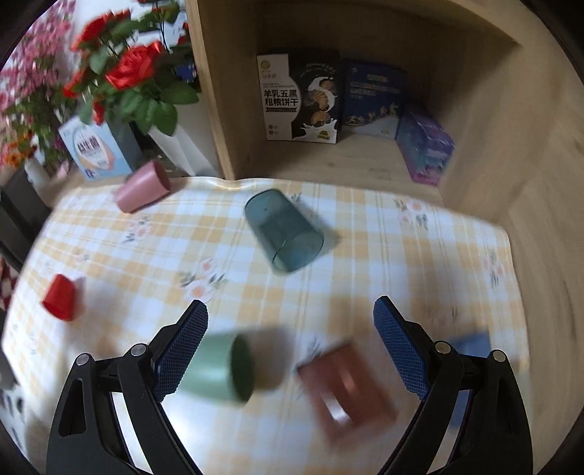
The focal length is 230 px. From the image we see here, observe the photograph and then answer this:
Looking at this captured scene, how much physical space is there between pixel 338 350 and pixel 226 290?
0.159 m

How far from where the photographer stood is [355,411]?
13.5 centimetres

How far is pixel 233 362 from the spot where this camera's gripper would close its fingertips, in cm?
8.4

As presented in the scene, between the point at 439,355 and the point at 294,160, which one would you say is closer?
the point at 439,355

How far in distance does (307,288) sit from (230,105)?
0.947 feet

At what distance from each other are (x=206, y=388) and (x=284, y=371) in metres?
0.089

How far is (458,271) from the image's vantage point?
26.8 cm

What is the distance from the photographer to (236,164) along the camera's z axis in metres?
0.364

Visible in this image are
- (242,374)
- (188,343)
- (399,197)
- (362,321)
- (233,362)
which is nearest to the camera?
(188,343)

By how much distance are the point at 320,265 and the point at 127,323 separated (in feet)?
0.928

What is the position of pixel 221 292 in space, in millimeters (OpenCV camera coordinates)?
(-83, 61, 271)

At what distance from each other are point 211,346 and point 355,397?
0.415 feet

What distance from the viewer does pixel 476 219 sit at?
31.3 cm

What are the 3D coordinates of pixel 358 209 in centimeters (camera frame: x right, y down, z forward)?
(11.2, -5.4, 34.2)

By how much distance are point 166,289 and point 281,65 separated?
1.499ft

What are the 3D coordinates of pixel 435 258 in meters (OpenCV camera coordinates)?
(0.220, 0.022, 0.283)

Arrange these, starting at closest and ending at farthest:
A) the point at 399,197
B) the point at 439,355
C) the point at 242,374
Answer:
the point at 439,355 < the point at 242,374 < the point at 399,197

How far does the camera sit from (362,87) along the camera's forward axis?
1.375 ft

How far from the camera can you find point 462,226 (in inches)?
12.08

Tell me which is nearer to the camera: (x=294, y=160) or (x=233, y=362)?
(x=233, y=362)

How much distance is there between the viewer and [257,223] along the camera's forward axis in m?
0.272

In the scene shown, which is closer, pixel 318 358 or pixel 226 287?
pixel 318 358

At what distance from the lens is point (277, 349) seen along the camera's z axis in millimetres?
229

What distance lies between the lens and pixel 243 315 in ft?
0.831

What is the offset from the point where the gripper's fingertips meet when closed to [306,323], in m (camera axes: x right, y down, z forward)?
(0.020, 0.055, 0.116)

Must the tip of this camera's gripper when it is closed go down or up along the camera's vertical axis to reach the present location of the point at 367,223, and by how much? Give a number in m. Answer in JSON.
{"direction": "up", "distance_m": 0.067}

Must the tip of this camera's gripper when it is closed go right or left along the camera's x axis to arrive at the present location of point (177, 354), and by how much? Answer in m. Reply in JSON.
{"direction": "left", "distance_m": 0.045}
